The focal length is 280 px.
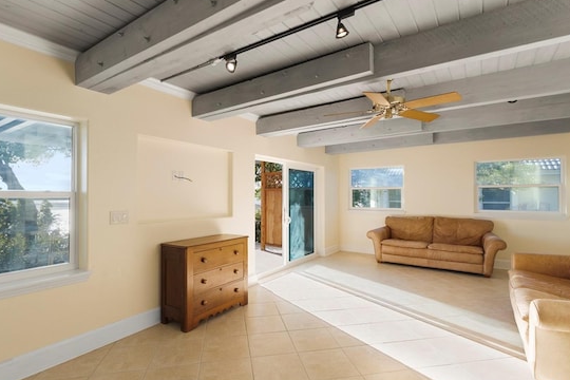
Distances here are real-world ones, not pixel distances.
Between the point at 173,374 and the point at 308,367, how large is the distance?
105cm

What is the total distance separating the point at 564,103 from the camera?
11.0 ft

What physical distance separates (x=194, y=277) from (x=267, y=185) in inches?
165

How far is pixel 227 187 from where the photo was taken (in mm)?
3983

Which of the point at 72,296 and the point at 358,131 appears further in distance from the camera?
the point at 358,131

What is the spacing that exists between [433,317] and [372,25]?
3000mm

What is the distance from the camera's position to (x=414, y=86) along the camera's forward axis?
3078mm

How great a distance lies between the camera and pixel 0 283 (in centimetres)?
207

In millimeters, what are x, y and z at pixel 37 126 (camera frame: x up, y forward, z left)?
(533, 2322, 2068)

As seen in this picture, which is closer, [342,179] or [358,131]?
[358,131]

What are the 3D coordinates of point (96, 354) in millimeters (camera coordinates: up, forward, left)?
(-1418, 2392, 1628)

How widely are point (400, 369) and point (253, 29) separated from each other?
2635 millimetres

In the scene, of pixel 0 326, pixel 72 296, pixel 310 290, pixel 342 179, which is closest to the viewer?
pixel 0 326

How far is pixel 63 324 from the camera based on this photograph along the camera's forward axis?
2298 millimetres

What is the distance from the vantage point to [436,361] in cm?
230

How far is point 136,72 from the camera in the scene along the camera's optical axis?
7.07ft

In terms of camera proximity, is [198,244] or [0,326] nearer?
[0,326]

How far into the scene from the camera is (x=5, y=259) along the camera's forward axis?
213cm

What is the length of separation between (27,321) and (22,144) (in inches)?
54.7

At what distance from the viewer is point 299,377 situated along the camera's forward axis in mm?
2104

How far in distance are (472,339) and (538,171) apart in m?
3.94

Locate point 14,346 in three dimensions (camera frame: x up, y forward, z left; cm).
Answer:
(-116, 205, 201)

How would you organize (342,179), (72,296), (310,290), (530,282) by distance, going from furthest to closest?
(342,179)
(310,290)
(530,282)
(72,296)
